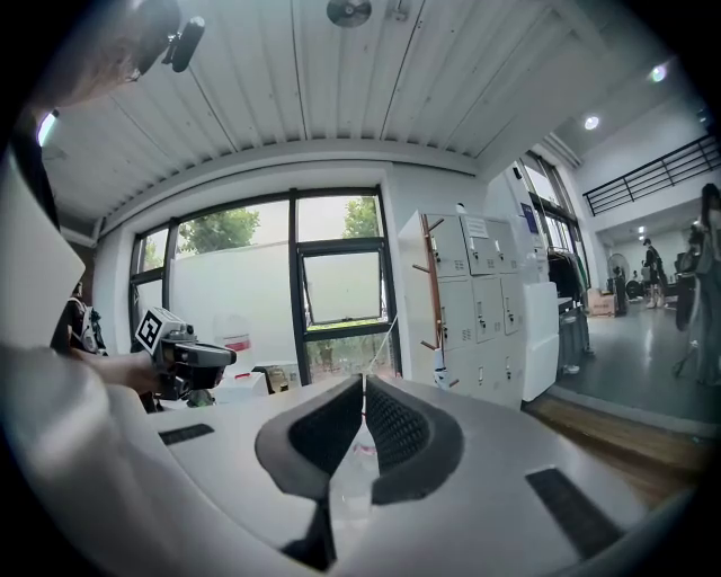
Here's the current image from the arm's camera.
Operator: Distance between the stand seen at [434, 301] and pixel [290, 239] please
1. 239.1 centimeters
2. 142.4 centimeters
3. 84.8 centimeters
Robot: 2
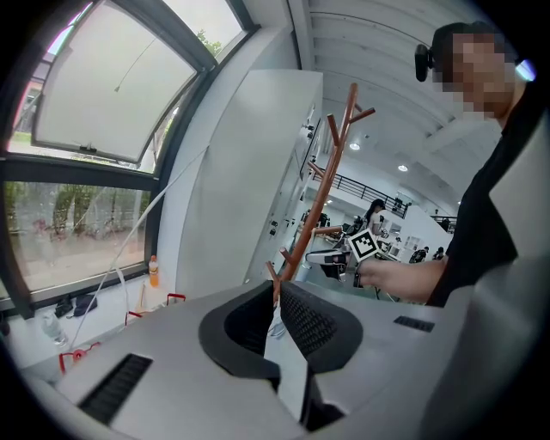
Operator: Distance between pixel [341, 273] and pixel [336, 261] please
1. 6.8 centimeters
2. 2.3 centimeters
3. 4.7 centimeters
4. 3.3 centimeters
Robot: 3
